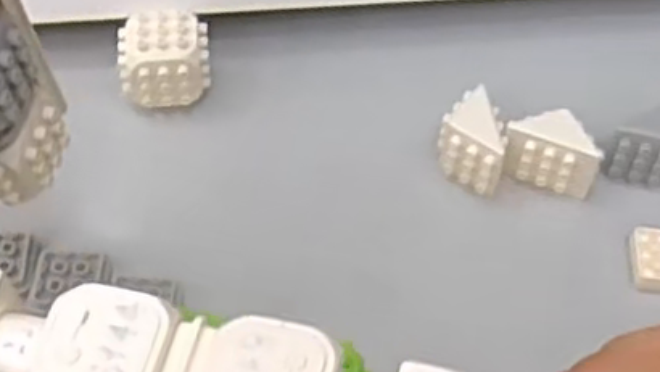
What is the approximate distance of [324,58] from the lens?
454mm

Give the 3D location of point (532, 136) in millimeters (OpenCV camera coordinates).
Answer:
(80, -20, 406)

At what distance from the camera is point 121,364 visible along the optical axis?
9.41 inches

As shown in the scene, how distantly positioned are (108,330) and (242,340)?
0.032 m

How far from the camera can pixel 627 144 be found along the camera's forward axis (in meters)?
0.411

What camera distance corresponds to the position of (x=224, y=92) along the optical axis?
1.462 feet

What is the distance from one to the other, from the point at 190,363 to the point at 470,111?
0.672 ft

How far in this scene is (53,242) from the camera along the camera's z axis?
1.294 ft

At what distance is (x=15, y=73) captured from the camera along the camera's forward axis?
0.300 metres

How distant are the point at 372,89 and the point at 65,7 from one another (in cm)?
13.6

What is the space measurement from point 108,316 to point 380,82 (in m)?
0.230

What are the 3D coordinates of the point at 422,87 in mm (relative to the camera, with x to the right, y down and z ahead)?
(41, -43, 448)

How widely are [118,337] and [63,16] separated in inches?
8.74

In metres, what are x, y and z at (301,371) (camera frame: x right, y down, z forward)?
(-0.007, 0.043, 0.239)

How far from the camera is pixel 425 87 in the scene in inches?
17.64

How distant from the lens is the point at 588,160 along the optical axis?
40.3cm

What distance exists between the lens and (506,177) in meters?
0.425
